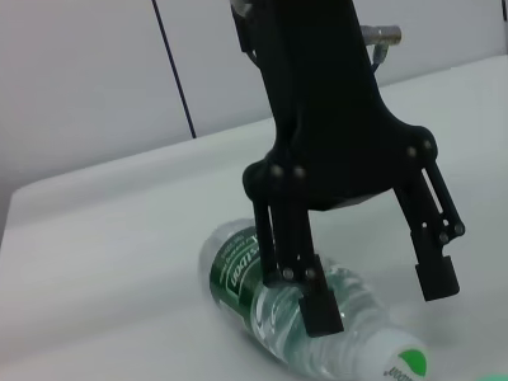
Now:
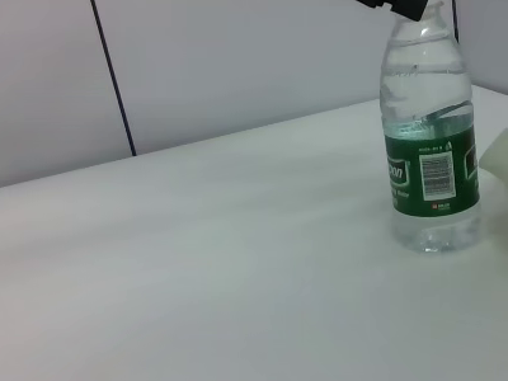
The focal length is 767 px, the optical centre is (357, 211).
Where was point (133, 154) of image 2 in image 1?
[193, 136]
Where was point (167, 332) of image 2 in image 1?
hidden
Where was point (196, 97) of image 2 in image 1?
[250, 79]
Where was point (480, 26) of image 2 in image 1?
out of view
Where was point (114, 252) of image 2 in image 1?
[182, 229]
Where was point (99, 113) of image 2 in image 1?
[160, 98]
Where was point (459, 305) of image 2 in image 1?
out of view
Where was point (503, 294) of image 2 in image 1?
out of view
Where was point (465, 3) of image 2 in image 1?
out of view
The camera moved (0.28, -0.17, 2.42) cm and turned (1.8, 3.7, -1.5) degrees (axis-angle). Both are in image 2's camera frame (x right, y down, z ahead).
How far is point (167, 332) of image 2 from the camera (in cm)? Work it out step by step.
Same point in image 1: hidden, so can't triangulate
Depth by eye ≈ 47.1 cm
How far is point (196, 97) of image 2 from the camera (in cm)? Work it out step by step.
Same point in image 1: (250, 79)
Lens distortion: small
With the camera's turn undone = (250, 79) rotated by (-1.8, -3.7, 1.5) degrees = (203, 99)
Disparity in x = 203 − 196 = 7 px, too small to triangulate
Depth by eye ≈ 86.6 cm
